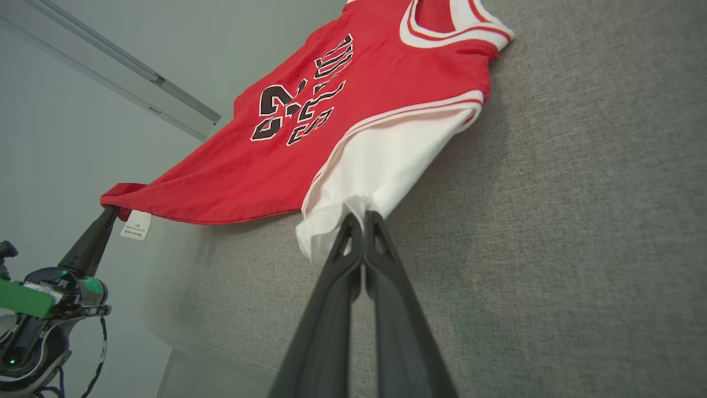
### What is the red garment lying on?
It is lying on a grey fabric-like surface.

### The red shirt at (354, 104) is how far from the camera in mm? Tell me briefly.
Maybe 226 millimeters.

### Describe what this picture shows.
A gripper in front holds white fabric next to a red sleeveless jersey with black markings on a grey surface, while another robot arm holds the jersey's far corner.

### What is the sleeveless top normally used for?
Wearing, often for sports

